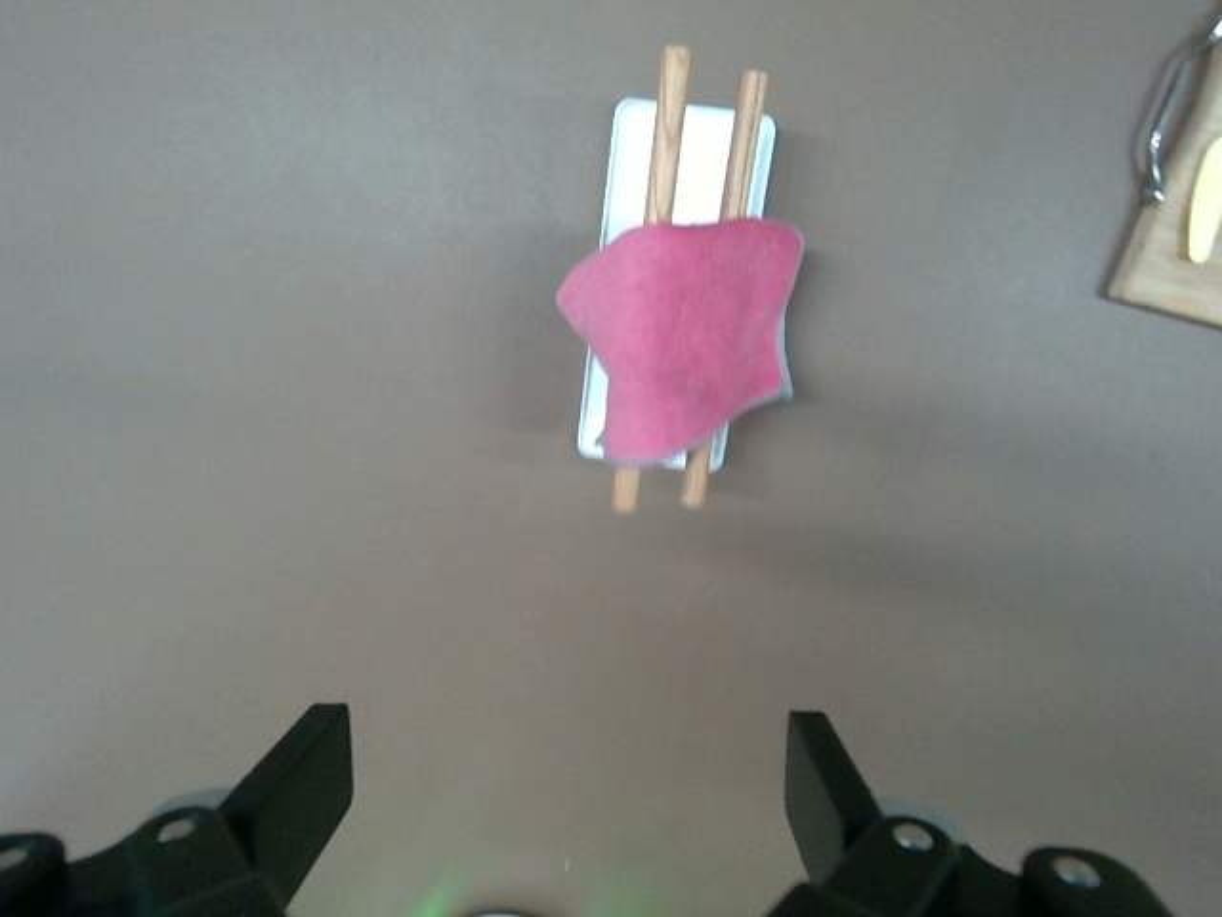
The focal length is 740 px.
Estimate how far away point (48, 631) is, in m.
0.599
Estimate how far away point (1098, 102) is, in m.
0.474
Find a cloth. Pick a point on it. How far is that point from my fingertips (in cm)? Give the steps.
Where the fingertips would meet: pixel (570, 746), depth ≈ 16.4 cm
Cloth: pixel (676, 306), depth ≈ 38.7 cm
Ahead = object depth - fingertip depth = 38.7 - 16.4 = 22.3 cm
Right of the fingertips ≈ 4.2 cm
Down from the fingertips ≈ -14.6 cm
Total distance = √(ahead² + right² + down²) = √(22.3² + 4.2² + (-14.6)²) = 27.0 cm
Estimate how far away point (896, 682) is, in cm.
58.0
